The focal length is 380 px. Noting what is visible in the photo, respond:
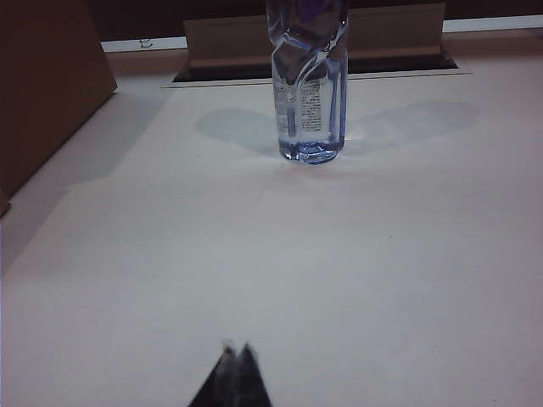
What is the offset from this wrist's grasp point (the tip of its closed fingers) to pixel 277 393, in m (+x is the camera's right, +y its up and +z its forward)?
(0.009, -0.059, 0.100)

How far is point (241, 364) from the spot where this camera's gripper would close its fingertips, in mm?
124

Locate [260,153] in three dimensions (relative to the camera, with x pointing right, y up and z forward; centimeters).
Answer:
(-1.5, 4.7, 37.2)

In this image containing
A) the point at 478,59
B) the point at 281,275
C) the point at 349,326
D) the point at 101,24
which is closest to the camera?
the point at 349,326

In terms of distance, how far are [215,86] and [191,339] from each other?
36.8cm

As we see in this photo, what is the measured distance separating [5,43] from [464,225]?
1.328ft

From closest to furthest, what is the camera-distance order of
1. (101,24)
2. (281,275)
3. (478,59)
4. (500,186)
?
(281,275) → (500,186) → (478,59) → (101,24)

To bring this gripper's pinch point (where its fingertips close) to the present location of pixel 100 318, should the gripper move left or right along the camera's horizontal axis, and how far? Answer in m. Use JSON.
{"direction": "left", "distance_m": 0.100}

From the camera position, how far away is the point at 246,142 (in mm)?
391

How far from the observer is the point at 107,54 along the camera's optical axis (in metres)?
0.648

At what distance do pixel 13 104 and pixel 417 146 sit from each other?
36.7 cm

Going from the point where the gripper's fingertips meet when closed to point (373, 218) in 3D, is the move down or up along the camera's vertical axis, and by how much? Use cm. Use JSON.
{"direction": "up", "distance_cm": 2.5}

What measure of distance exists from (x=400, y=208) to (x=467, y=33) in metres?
0.430

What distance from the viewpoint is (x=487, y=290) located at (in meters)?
0.232

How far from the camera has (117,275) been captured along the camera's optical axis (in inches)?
10.45

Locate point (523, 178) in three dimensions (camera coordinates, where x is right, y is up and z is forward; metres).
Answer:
(0.198, 0.019, 0.311)

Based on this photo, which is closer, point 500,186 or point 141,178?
point 500,186

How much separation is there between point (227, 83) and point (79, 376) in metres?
0.394

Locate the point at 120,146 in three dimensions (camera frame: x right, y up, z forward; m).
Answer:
(-0.163, 0.059, 0.404)

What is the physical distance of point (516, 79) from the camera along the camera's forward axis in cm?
45.0

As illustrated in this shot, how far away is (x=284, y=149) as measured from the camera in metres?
0.358

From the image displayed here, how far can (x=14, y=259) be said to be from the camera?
0.286 m

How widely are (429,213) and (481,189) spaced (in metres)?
0.052

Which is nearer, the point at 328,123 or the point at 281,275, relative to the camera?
the point at 281,275

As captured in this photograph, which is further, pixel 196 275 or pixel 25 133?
pixel 25 133

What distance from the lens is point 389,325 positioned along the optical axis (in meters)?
0.220

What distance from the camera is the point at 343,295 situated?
23.8 cm
